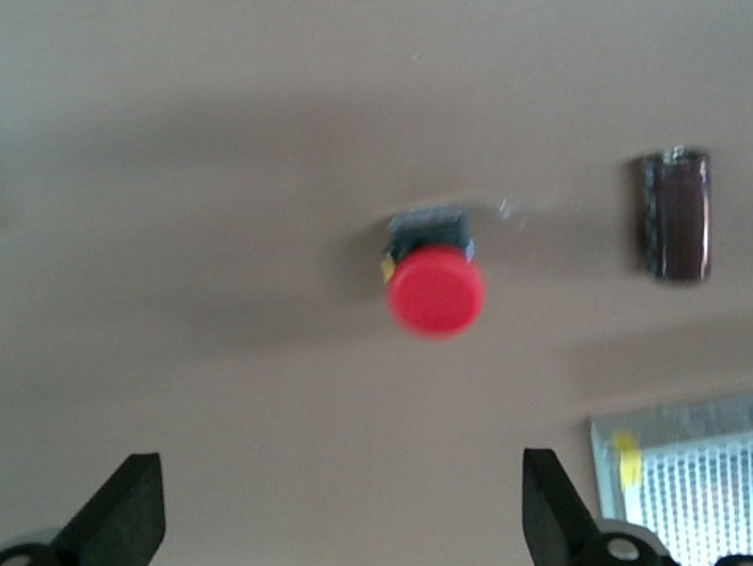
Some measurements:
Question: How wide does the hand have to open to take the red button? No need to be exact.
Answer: 38 millimeters

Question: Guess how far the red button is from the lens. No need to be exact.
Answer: 242 millimeters

